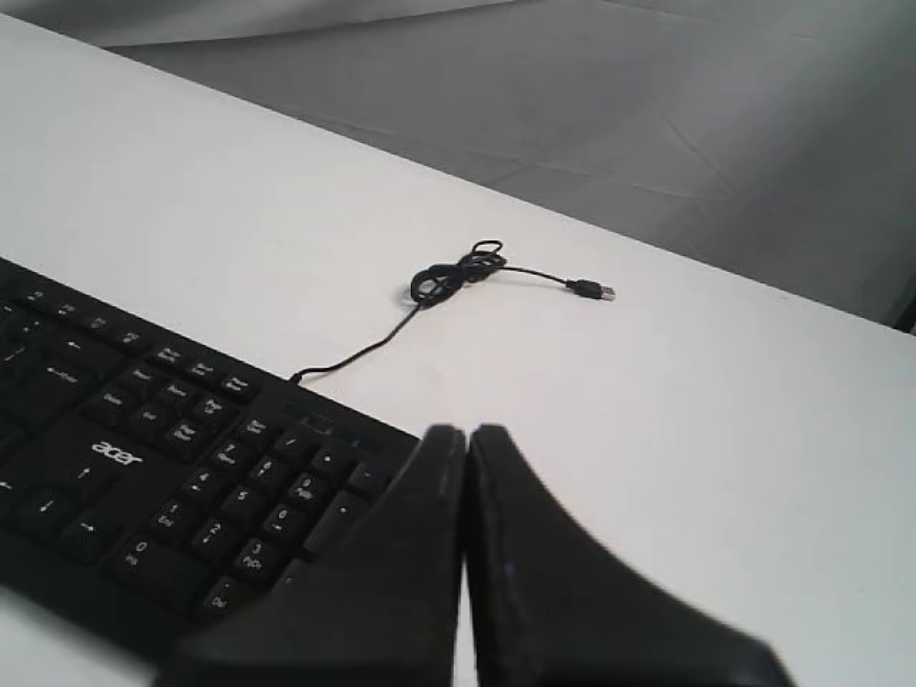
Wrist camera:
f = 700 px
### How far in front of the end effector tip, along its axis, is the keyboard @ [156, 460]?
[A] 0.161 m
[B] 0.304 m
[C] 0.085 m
A

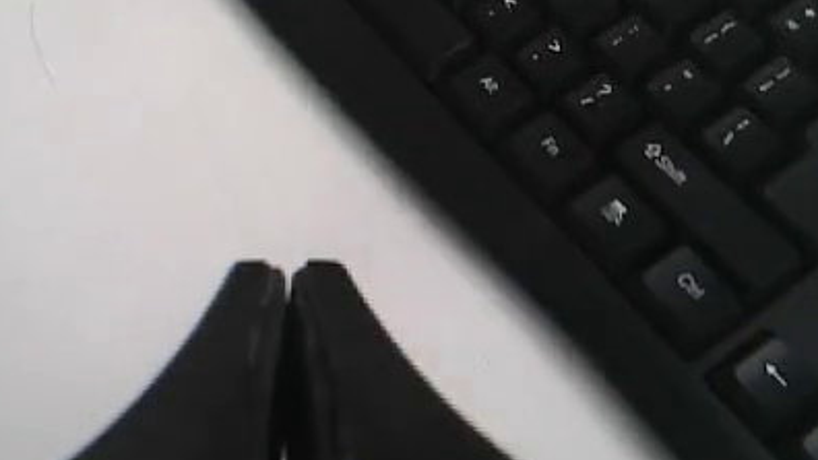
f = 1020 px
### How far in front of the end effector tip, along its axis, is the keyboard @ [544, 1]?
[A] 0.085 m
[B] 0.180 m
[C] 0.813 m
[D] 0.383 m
B

